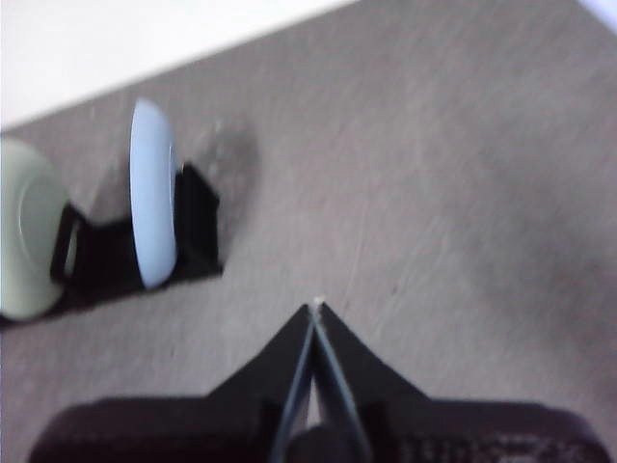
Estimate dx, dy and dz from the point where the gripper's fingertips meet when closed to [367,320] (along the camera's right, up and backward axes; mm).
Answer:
(52, -65, -300)

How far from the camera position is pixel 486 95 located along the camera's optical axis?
0.536 metres

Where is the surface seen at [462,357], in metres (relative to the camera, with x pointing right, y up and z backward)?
(0.132, -0.115, -0.395)

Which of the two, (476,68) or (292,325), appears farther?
(476,68)

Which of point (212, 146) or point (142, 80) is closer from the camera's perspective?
point (212, 146)

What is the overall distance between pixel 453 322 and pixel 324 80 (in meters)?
0.389

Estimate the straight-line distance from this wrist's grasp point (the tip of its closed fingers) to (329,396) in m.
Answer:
0.036

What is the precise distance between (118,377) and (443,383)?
33.8 centimetres

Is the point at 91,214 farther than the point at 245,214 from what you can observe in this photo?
Yes

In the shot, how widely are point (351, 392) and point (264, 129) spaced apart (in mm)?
557

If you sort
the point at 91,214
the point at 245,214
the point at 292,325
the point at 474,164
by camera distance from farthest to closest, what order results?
1. the point at 91,214
2. the point at 245,214
3. the point at 474,164
4. the point at 292,325

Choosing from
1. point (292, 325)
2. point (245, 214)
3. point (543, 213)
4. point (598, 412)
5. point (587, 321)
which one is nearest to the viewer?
point (292, 325)

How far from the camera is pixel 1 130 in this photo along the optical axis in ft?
2.542

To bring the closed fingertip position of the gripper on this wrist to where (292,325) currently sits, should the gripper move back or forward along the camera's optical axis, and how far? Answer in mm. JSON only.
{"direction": "back", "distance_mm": 22}

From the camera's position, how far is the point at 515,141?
19.42 inches

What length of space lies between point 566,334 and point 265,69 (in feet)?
1.763

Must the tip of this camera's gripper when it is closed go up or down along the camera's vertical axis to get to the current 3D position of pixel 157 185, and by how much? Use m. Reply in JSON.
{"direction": "up", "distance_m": 0.065}

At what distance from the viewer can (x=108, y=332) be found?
0.504m

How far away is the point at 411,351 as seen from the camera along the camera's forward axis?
1.342 ft

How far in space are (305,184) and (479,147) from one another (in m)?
0.209

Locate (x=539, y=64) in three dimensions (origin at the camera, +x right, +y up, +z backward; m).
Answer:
(0.276, 0.206, -0.541)

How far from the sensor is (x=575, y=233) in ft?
1.394

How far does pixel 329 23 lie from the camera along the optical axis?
2.281ft

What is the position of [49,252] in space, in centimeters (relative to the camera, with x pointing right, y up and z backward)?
(-29.0, -2.4, -47.5)

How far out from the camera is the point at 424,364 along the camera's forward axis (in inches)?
15.76

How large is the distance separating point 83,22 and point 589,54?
2.312 ft

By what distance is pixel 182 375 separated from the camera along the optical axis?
45.5 cm
